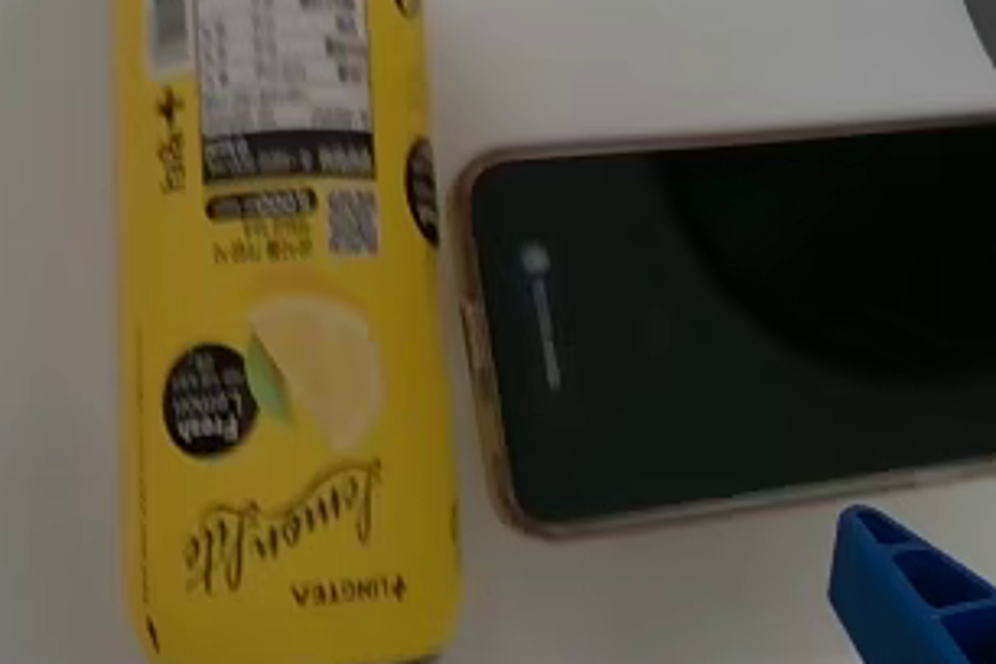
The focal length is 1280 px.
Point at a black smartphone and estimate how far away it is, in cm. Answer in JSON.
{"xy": [805, 314], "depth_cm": 27.0}
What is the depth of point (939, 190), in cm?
28.5
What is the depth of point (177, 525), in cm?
21.7
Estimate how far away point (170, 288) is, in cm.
22.5
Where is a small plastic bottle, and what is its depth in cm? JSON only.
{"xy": [278, 317], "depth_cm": 22.0}
